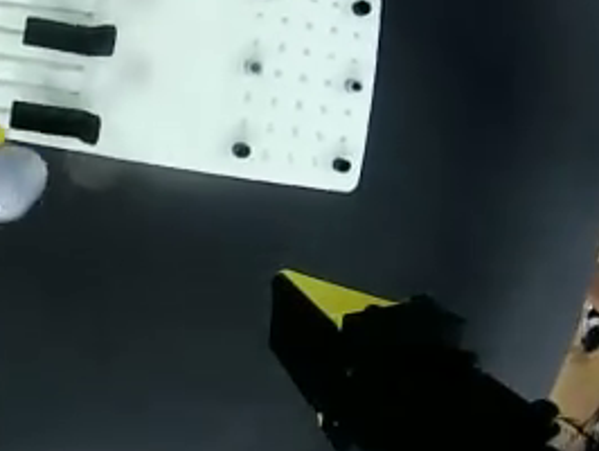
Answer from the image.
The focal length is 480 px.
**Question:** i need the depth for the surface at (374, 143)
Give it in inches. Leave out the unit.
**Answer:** 15.0

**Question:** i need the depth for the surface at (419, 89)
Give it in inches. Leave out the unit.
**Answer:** 15.0

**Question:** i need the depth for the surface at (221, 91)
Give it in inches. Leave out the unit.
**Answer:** 12.9

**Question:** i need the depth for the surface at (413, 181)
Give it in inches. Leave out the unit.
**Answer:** 15.8

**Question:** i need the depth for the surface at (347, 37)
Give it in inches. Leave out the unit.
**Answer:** 13.6

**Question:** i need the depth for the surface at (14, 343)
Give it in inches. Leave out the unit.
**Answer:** 13.4

